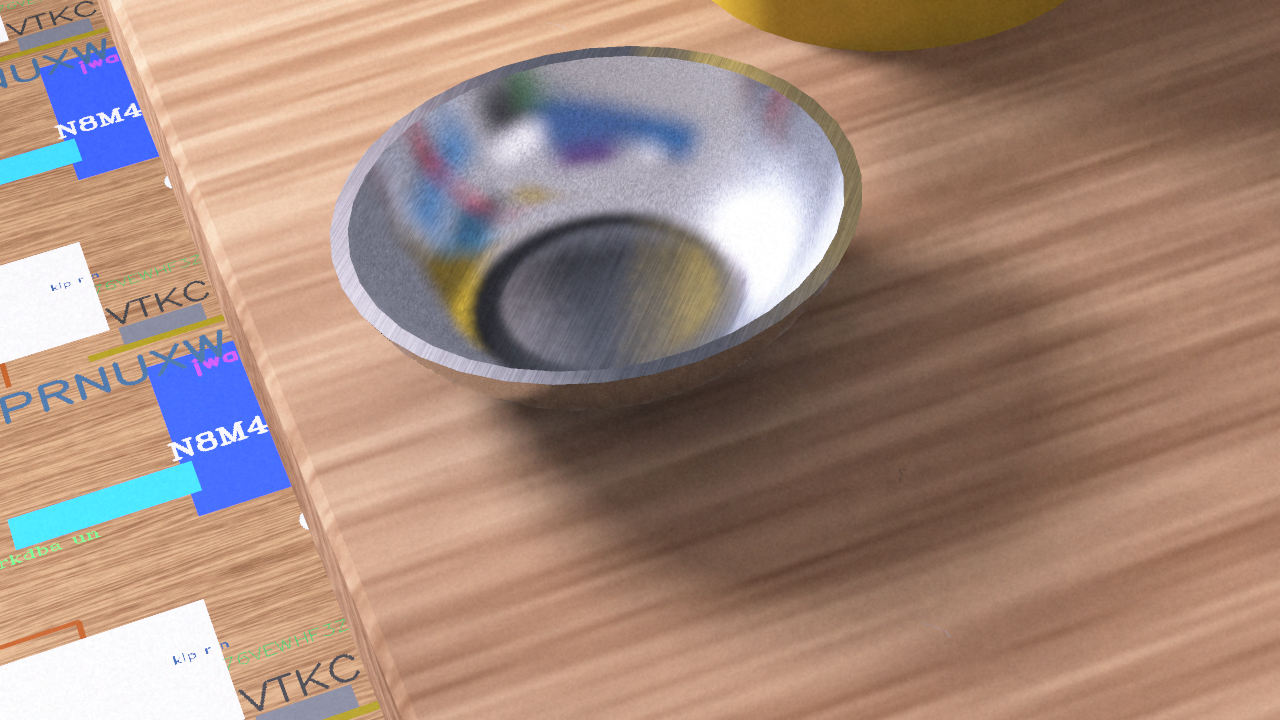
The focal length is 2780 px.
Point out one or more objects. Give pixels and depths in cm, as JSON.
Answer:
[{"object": "bowl", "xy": [597, 224], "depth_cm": 48.9}]

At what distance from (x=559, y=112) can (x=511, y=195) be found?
17 millimetres

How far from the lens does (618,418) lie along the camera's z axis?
1.499 feet

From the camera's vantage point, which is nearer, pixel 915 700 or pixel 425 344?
pixel 915 700

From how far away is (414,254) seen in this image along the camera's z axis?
0.48 meters

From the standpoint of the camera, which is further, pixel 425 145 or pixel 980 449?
pixel 425 145

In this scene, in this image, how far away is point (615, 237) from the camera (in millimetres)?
486

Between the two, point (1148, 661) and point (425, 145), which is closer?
point (1148, 661)

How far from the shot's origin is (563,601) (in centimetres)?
42.7

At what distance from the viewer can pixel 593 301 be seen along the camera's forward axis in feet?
1.55

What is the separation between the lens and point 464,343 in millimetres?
466

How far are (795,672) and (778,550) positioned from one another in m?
0.03

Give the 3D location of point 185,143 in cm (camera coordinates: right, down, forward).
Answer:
(-8.6, -4.1, 52.6)

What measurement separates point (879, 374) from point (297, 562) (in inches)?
40.97

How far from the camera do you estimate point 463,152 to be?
48.8 cm

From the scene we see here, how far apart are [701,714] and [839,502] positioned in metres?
0.05

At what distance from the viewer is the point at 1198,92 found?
0.51 metres

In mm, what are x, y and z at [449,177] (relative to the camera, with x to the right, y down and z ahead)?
(-33, -32, 486)
